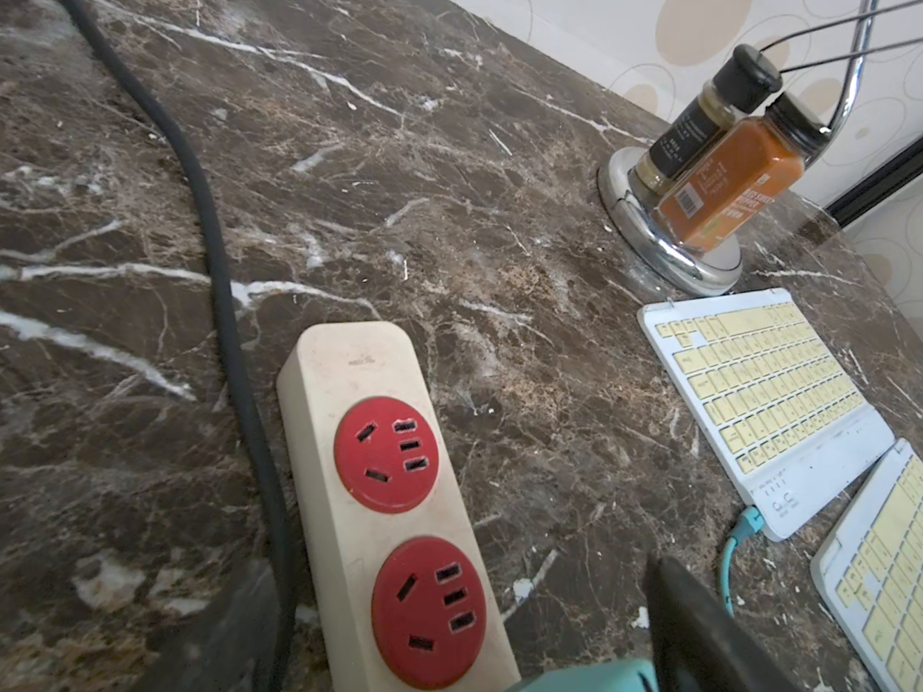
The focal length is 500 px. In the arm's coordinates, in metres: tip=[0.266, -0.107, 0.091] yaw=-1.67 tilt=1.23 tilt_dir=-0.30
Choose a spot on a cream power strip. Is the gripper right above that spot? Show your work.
Cream power strip: at (412, 625)
Where the gripper would land: (355, 634)
Gap right in the image ≈ 0.016 m
Gap up in the image ≈ 0.003 m
Image right, in the arm's axes = (cos(yaw), sin(yaw)) = (cos(-1.67), sin(-1.67)) = (-0.099, -0.995)
Image up, in the arm's axes = (-sin(yaw), cos(yaw)) = (0.995, -0.099)
Move = gap right × image right + gap up × image up = 0.016 × (-0.099, -0.995) + 0.003 × (0.995, -0.099) = (0.001, -0.016) m
New position = tip + move = (0.266, -0.107) + (0.001, -0.016) = (0.267, -0.123) m
Length of the move = √(0.001² + (-0.016)²) = 0.016 m
Lined up (within 0.02 m)? 0.016 < 0.02, so yes
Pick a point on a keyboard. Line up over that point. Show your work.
Keyboard: at (795, 431)
Where the gripper would land: (355, 634)
Gap right in the image ≈ 0.312 m
Gap up in the image ≈ 0.138 m
Image right, in the arm's axes = (cos(yaw), sin(yaw)) = (cos(-1.67), sin(-1.67)) = (-0.099, -0.995)
Image up, in the arm's axes = (-sin(yaw), cos(yaw)) = (0.995, -0.099)
Move = gap right × image right + gap up × image up = 0.312 × (-0.099, -0.995) + 0.138 × (0.995, -0.099) = (0.106, -0.324) m
New position = tip + move = (0.266, -0.107) + (0.106, -0.324) = (0.372, -0.431) m
Length of the move = √(0.106² + (-0.324)²) = 0.341 m
Already lined up (within 0.02 m)? 0.341 ≥ 0.02, so no
